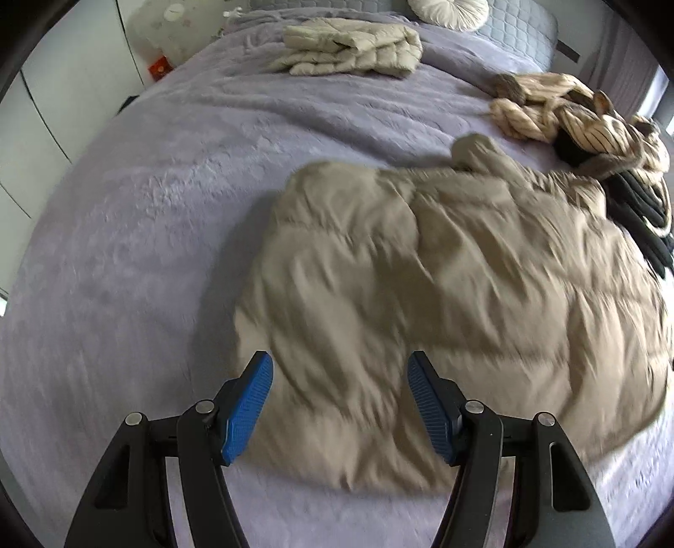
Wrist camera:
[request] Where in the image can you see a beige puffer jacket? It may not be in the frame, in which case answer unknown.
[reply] (442, 295)
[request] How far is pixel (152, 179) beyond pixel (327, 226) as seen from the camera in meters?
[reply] Around 0.108 metres, I think.
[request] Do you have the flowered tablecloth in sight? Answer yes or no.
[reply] no
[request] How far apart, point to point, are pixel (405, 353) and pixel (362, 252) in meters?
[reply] That's roughly 0.070 metres.
